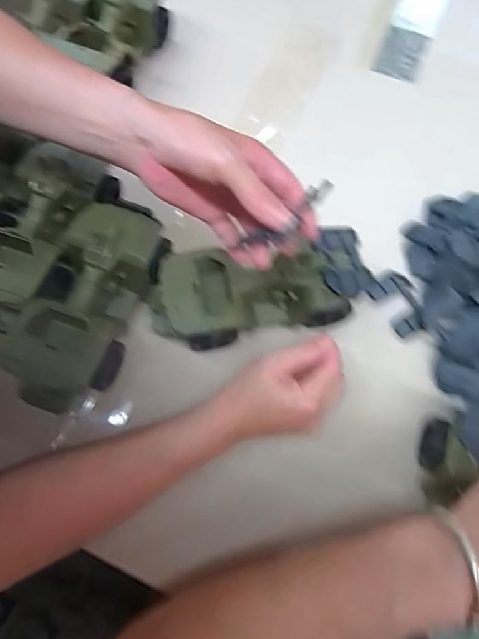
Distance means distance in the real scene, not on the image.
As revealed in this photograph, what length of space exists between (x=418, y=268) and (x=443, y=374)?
11.6 centimetres

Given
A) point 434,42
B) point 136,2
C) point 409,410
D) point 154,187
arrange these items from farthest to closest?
point 434,42 > point 136,2 > point 409,410 > point 154,187

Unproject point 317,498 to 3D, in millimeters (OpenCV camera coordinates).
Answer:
(67, 152, 381)

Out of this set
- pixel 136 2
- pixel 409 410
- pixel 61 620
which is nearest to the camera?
pixel 409 410

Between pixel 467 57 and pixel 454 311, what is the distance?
1.336 feet

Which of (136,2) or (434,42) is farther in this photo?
(434,42)

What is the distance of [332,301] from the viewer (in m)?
0.38

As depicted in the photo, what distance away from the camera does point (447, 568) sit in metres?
0.25

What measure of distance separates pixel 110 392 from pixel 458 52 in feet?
2.11

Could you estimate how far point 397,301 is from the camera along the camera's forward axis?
44.7cm

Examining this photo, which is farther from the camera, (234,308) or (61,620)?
(61,620)

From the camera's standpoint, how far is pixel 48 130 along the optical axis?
11.80 inches

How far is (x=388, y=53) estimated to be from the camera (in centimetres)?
57.0

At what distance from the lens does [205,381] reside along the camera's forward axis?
0.42 meters

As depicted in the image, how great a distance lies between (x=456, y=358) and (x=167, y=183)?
0.31m

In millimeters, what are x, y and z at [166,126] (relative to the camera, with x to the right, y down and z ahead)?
(-46, -123, 272)

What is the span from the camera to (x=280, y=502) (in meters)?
0.38

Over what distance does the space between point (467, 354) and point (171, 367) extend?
0.28 m

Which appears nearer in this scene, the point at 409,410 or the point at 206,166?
the point at 206,166

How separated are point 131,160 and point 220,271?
0.456 ft

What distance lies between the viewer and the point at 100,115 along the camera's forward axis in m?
0.28

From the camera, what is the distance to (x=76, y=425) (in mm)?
409

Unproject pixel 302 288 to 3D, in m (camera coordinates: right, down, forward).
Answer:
(0.056, -0.028, 0.383)
